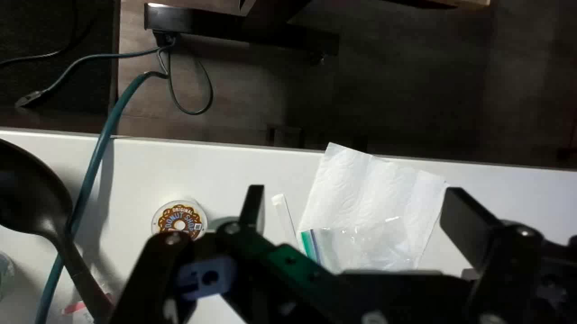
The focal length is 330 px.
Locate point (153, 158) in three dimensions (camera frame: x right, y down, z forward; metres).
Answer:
(-0.140, -0.005, 0.336)

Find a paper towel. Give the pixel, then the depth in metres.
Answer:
[360,188], 0.405 metres

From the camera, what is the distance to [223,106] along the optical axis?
118.7cm

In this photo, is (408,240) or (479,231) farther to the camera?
(408,240)

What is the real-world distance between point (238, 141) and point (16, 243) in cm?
92.6

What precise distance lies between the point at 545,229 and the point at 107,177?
0.610 metres

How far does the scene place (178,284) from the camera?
9.2cm

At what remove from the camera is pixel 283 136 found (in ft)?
4.161

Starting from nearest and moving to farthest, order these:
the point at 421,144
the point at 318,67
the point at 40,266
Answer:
1. the point at 40,266
2. the point at 318,67
3. the point at 421,144

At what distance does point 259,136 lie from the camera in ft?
4.078

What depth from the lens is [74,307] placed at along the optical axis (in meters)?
0.333

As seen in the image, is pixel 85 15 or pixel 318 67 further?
pixel 318 67

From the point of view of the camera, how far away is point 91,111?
106.3 centimetres

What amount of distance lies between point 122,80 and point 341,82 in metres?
0.777

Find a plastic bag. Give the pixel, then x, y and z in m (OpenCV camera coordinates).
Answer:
(360, 245), at (0.087, 0.103, 0.415)

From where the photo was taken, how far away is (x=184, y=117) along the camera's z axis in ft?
3.801

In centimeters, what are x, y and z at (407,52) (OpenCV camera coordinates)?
(47.8, -45.5, 135.7)

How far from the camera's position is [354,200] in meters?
0.406

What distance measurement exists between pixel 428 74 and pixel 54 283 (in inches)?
56.74
